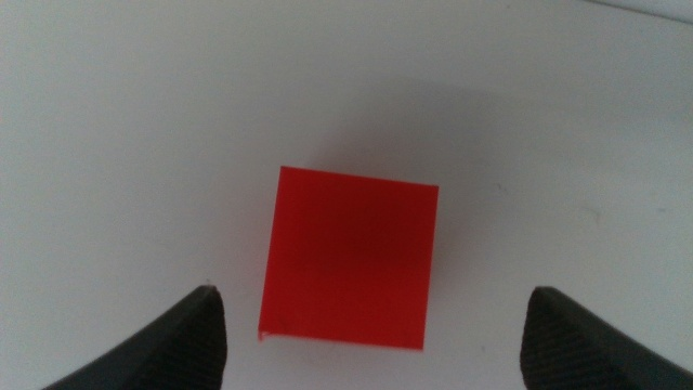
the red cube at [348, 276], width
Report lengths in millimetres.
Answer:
50 mm.
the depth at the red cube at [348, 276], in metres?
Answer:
0.152 m.
